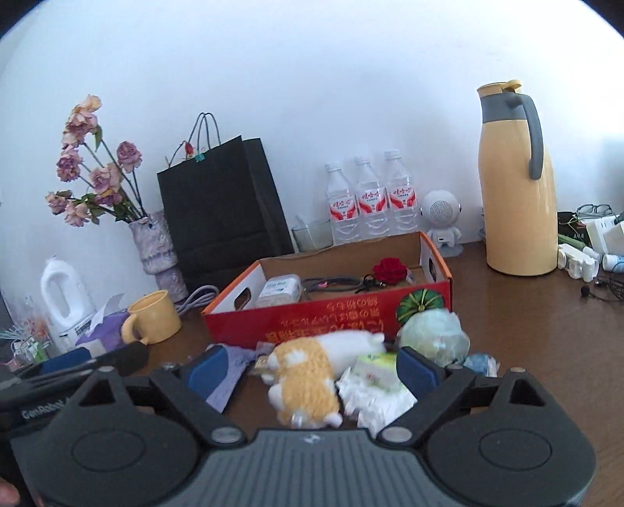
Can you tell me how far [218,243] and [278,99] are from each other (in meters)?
0.358

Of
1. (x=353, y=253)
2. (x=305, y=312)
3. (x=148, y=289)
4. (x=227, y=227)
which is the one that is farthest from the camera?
(x=148, y=289)

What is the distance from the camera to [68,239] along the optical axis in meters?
0.877

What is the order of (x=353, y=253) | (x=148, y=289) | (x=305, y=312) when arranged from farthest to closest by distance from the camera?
(x=148, y=289) > (x=353, y=253) > (x=305, y=312)

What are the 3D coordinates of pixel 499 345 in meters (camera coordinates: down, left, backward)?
(0.072, -0.210, -0.274)

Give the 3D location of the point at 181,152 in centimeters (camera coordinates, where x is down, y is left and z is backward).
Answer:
(-31.2, 31.8, -59.9)

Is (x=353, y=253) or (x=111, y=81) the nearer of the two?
(x=353, y=253)

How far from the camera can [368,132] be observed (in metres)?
0.558

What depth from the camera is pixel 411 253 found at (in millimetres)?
520

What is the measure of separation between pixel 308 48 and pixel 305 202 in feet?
1.238

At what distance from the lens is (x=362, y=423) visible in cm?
22.3

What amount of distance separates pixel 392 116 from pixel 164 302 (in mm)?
603

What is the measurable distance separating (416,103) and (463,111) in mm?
108

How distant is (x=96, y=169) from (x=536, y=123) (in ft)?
2.735

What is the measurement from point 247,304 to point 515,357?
16.79 inches

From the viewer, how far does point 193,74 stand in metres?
0.560

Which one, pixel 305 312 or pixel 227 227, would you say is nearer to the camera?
pixel 305 312

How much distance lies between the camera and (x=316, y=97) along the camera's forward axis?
1.792 feet

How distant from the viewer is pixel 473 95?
466 mm

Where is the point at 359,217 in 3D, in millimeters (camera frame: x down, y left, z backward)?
(-133, -95, -586)

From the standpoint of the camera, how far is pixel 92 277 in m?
0.915

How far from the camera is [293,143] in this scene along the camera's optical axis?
0.599 metres
